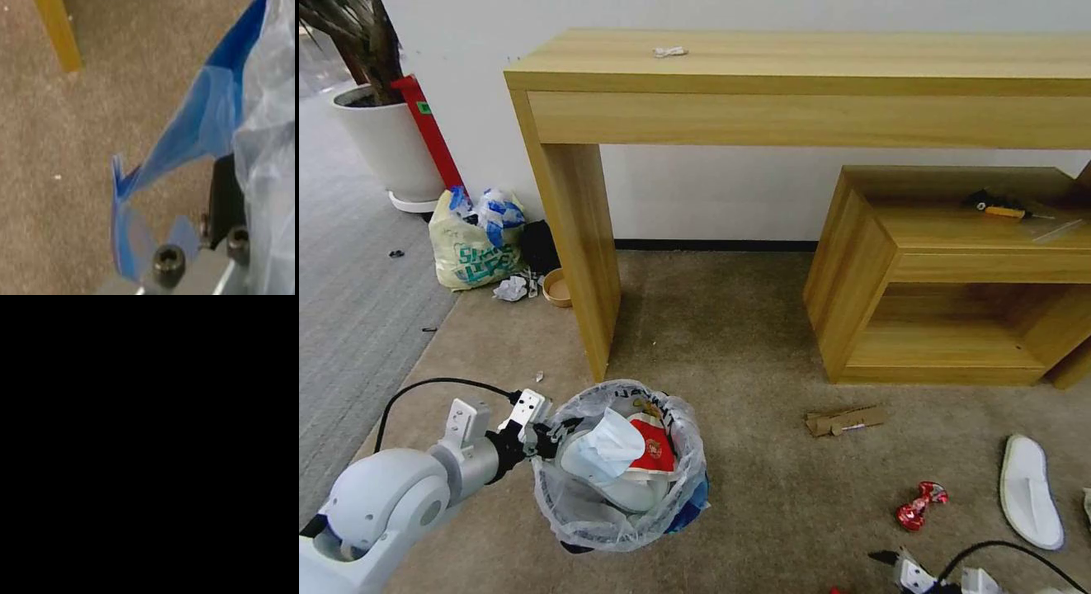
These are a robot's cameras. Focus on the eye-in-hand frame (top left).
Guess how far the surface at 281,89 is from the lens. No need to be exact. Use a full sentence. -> From the lens, the surface at 281,89 is about 97 millimetres away.
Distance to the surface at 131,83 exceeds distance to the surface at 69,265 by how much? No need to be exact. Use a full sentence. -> From the camera, the surface at 131,83 is more distant than the surface at 69,265 by 75 millimetres.
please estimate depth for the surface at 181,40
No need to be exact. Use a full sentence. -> Measured from the camera, the surface at 181,40 is 548 millimetres away.
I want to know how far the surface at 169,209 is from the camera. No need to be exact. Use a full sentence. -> The estimated depth of the surface at 169,209 from the camera is 470 millimetres.
